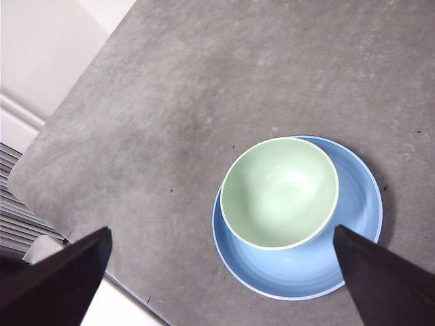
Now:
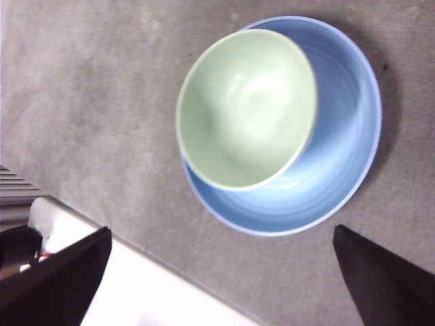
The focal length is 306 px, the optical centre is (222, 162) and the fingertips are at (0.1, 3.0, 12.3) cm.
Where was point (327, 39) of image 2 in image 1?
[345, 159]
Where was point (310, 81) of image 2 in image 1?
[334, 183]
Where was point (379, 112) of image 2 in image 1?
[380, 217]
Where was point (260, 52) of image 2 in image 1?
[296, 155]
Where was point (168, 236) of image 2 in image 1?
[175, 292]
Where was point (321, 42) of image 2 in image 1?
[340, 160]
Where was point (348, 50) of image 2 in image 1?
[360, 169]
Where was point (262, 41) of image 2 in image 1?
[302, 148]
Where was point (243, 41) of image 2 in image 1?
[286, 145]
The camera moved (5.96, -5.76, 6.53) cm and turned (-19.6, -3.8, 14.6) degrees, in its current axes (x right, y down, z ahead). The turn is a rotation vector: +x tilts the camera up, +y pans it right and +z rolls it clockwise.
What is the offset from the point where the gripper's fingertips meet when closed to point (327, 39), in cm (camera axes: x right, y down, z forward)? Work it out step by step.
In image 1: (345, 159)
Lens distortion: small
With the camera's turn undone = (345, 159) rotated by (19.6, 3.8, -14.6) degrees = (361, 10)
Parallax in x = 361 - 327 = 34 px
Pixels from centre = 361 - 222 = 139 px
Depth = (focal length × move right - pixels from centre × move ahead) / parallax = (306 × 5.96 - 139 × 6.53) / 34 = (1823.76 - 907.67) / 34 = 916.09 / 34 = 26.9 cm
Right of the camera = (x - centre x) × depth / focal length = (327 - 222) × 26.9 / 306 = 9.2 cm
Down from the camera = (y - centre y) × depth / focal length = (39 - 162) × 26.9 / 306 = -10.8 cm
Offset = (right, down, depth) - fingertips = (9.2, -10.8, 26.9) - (0.1, 3.0, 12.3) = (9.1, -13.8, 14.6) cm
Would the fingertips close on that exact spot? no
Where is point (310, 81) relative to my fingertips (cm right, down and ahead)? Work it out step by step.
In image 1: (334, 183)
Lens distortion: small
With the camera's turn undone = (334, 183) rotated by (19.6, 3.8, -14.6) degrees = (352, 41)
Parallax in x = 352 - 310 = 42 px
Pixels from centre = 352 - 222 = 130 px
Depth = (focal length × move right - pixels from centre × move ahead) / parallax = (306 × 5.96 - 130 × 6.53) / 42 = (1823.76 - 848.9) / 42 = 974.86 / 42 = 23.2 cm
Right of the camera = (x - centre x) × depth / focal length = (310 - 222) × 23.2 / 306 = 6.7 cm
Down from the camera = (y - centre y) × depth / focal length = (81 - 162) × 23.2 / 306 = -6.1 cm
Offset = (right, down, depth) - fingertips = (6.7, -6.1, 23.2) - (0.1, 3.0, 12.3) = (6.6, -9.1, 10.9) cm
Would the fingertips close on that exact spot? no
